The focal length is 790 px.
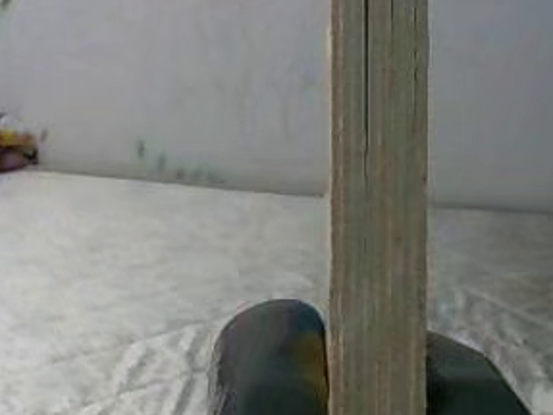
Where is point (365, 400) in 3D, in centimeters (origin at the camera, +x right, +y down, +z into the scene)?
(0.8, 1.7, 6.9)

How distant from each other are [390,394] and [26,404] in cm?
79.4

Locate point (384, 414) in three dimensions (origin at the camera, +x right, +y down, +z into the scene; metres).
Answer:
(0.010, 0.018, 0.069)

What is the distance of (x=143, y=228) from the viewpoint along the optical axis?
1.262 meters

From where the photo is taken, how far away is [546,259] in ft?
4.064

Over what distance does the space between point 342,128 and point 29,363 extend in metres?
0.857

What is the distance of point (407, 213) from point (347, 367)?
0.050 feet

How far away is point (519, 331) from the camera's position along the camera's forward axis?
1016 mm

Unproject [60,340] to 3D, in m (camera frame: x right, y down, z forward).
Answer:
(-0.252, 0.156, 0.915)

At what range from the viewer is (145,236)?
1.236 m

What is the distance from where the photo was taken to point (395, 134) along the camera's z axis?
75mm

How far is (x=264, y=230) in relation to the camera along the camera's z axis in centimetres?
128.7

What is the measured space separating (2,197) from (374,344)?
4.481ft

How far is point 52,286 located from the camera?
1046mm

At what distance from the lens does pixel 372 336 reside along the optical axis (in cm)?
7.0

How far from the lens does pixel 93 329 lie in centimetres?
94.5
